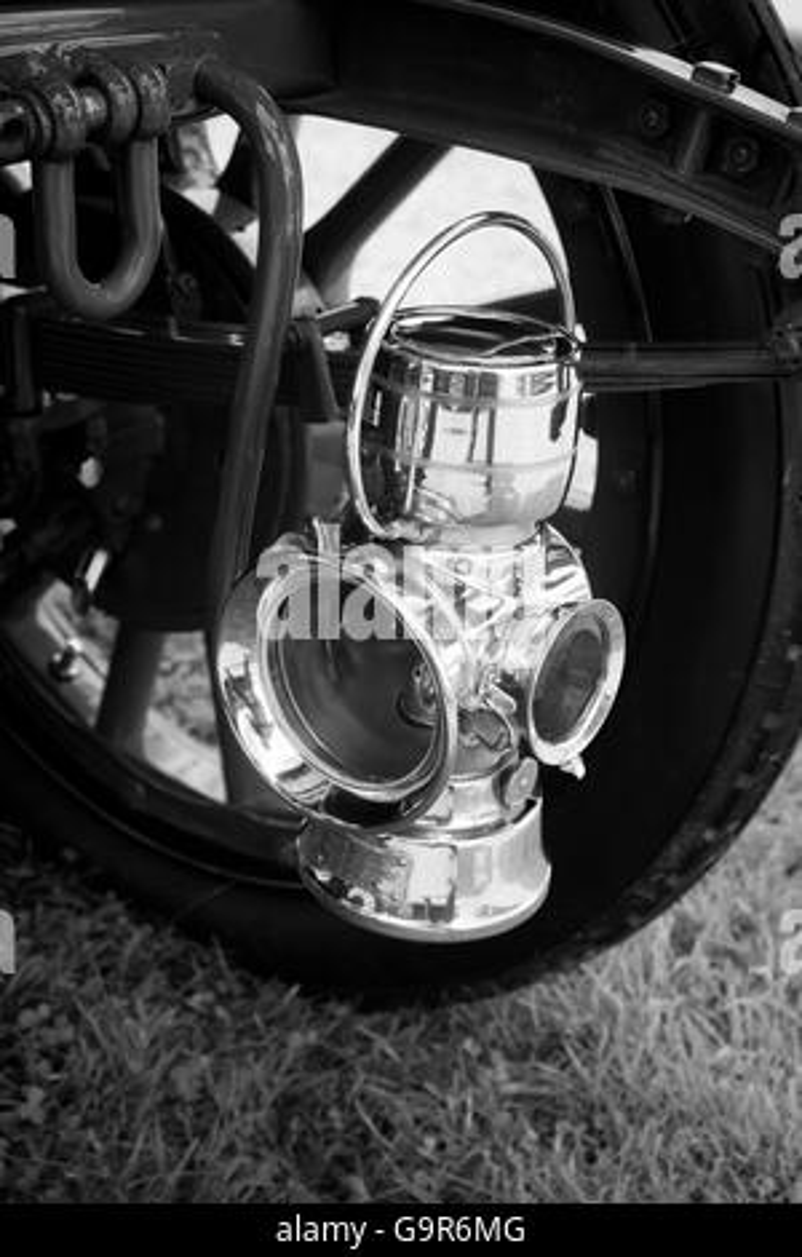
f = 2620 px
[request] distance camera the curved metal tube at (x=260, y=311)
In centimeters, please. No need to be exact. Leave out the unit.
[reply] 103
[request] What is the distance between the camera and the wire handle (centimeters)? No need to be exact. Leave out the unit.
[reply] 100
[request] Estimate depth: the vintage car lamp. In centimeters, please. No need to be exact. Leave out the unit.
[reply] 101
